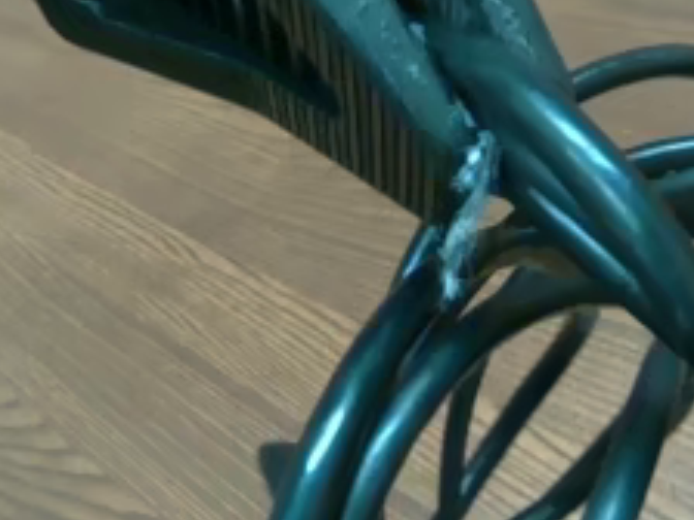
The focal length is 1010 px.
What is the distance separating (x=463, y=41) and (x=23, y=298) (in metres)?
0.640

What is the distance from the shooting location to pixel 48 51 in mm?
926

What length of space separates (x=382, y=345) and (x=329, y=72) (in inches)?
1.17

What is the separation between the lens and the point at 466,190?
0.092m

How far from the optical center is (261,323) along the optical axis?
2.046ft

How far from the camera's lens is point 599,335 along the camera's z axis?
0.570 metres

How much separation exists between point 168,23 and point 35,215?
662 mm

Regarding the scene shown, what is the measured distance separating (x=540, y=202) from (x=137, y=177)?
2.259 feet

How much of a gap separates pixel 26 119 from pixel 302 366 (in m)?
0.402

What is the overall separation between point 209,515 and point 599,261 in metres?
0.464

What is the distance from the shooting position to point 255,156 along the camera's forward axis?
0.750 metres

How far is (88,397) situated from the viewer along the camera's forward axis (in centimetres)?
60.7

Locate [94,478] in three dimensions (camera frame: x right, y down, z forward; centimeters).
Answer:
(-14.4, 12.4, 56.0)

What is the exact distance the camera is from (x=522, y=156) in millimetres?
91

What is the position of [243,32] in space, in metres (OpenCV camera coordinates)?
(-0.012, -0.025, 0.111)

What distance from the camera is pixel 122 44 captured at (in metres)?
0.130

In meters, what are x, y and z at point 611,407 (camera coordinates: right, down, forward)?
(0.138, 0.077, 0.536)

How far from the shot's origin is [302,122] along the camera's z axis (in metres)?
0.109
